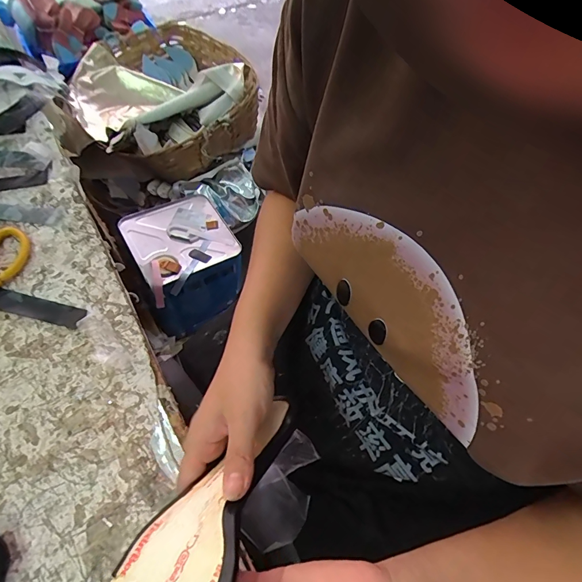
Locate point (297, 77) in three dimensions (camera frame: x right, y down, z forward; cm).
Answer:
(0.5, -15.2, 27.5)

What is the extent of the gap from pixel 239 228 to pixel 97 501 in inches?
38.46

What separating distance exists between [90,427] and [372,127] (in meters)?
0.355

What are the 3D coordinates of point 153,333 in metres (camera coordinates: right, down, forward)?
(-0.370, 0.116, 1.042)

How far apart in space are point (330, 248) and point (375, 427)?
7.16 inches

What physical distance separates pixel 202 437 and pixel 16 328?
271 mm

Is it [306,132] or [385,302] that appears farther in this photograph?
[306,132]

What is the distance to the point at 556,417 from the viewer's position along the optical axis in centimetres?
19.9

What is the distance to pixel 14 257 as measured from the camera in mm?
471

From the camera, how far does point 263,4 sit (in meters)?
2.077

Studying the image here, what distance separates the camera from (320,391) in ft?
1.302

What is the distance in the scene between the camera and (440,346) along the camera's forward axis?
0.760 ft

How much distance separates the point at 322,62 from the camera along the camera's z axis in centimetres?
25.6

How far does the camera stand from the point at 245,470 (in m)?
0.265

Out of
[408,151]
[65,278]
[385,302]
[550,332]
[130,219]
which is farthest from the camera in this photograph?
[130,219]

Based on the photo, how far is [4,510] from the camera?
0.328 meters

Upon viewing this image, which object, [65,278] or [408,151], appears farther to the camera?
[65,278]

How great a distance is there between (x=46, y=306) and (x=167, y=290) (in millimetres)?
519

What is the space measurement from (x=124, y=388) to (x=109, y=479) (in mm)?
83

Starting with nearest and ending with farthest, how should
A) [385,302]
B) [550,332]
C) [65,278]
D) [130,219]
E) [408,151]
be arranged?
[550,332] < [408,151] < [385,302] < [65,278] < [130,219]

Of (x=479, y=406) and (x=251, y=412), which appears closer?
(x=479, y=406)

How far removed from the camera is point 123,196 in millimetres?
1335

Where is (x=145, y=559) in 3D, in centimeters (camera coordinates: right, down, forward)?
(-8.6, 15.9, 22.9)
